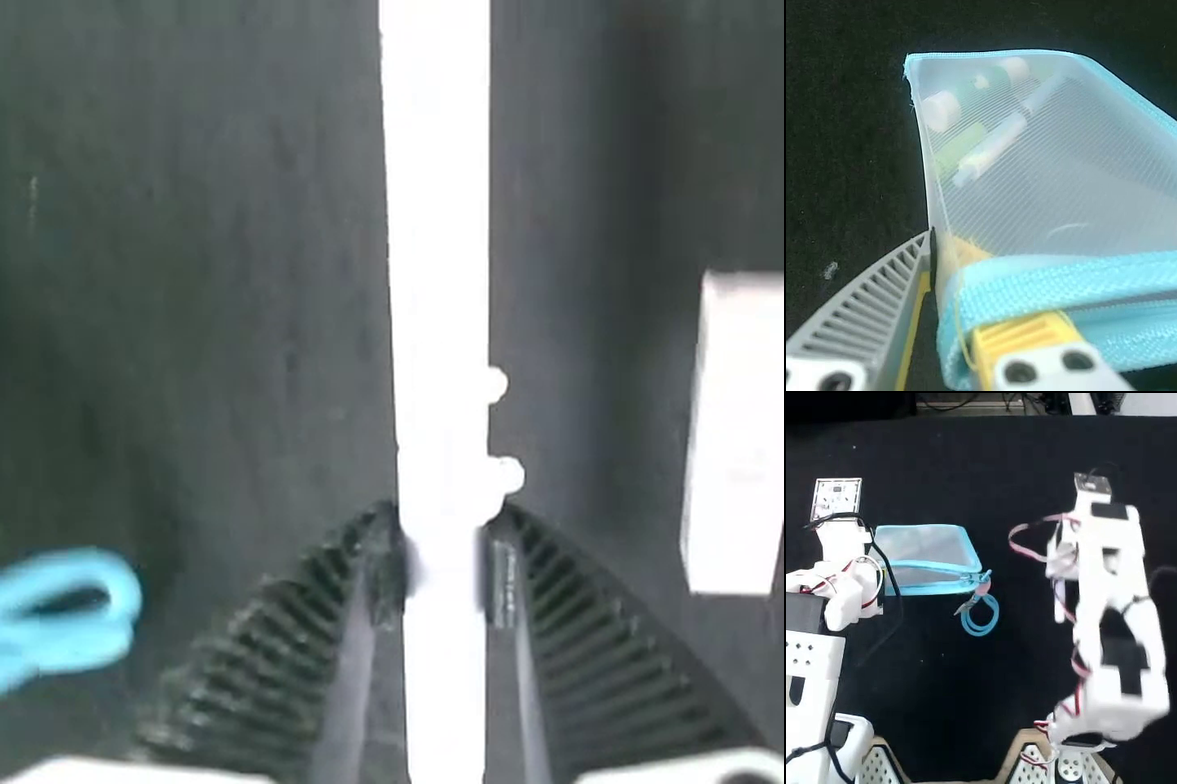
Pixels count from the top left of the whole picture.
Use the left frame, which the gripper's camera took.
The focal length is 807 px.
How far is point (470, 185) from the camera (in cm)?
10.6
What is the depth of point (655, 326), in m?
0.155
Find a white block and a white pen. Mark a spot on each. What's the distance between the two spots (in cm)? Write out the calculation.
White block: pixel (747, 432), depth ≈ 14.7 cm
White pen: pixel (436, 269), depth ≈ 10.9 cm
Offset across the image ≈ 5.8 cm
Depth offset = 14.7 − 10.9 = 3.8 cm
Distance = √(offset across the image² + depth offset²) = √(5.8² + 3.8²) = 6.9 cm
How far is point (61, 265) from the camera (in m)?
0.158
